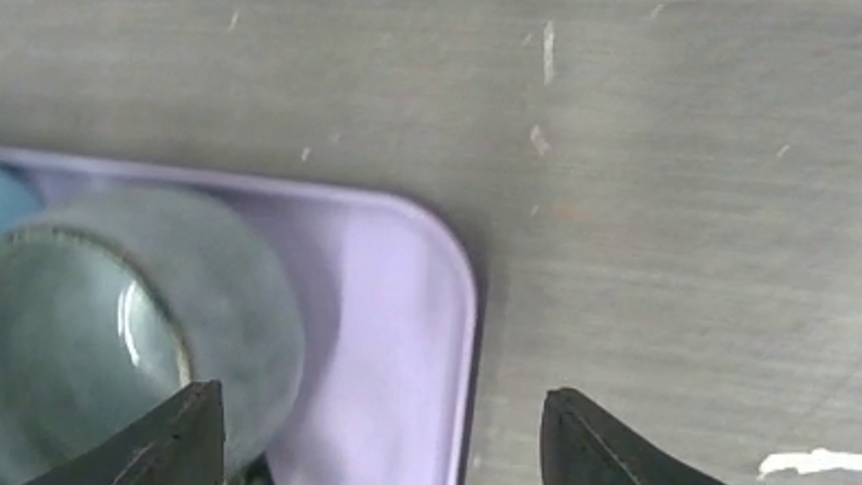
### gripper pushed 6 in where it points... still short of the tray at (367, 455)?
no

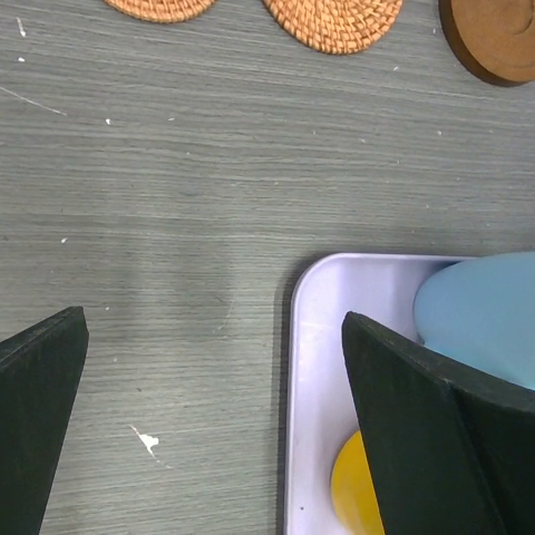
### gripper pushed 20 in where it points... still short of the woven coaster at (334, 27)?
no

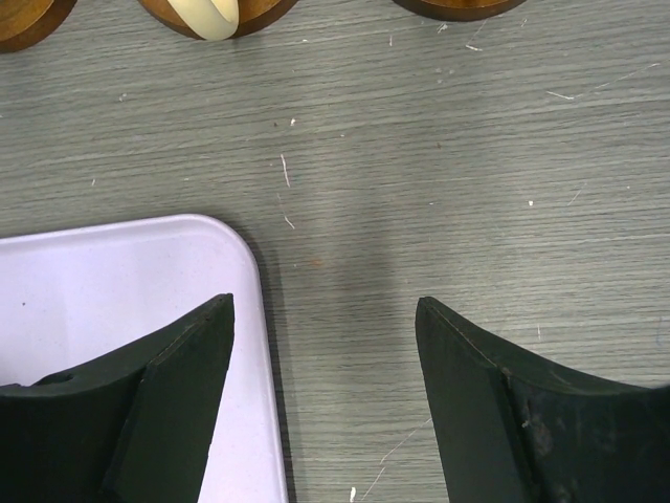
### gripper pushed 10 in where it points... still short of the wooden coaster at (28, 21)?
no

